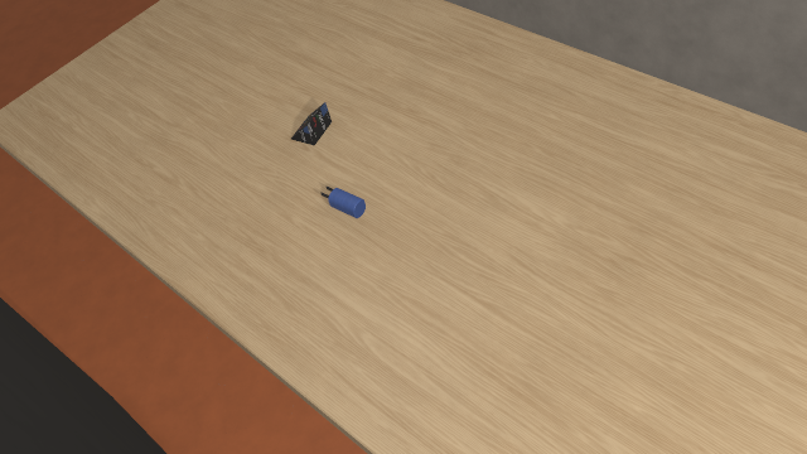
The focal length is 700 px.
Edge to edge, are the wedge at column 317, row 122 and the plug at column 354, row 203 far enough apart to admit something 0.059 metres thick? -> Yep.
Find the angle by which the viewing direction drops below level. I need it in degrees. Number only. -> 51
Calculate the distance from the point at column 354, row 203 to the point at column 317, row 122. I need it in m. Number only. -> 0.183
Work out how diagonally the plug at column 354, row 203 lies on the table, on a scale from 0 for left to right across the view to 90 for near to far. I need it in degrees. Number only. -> 35
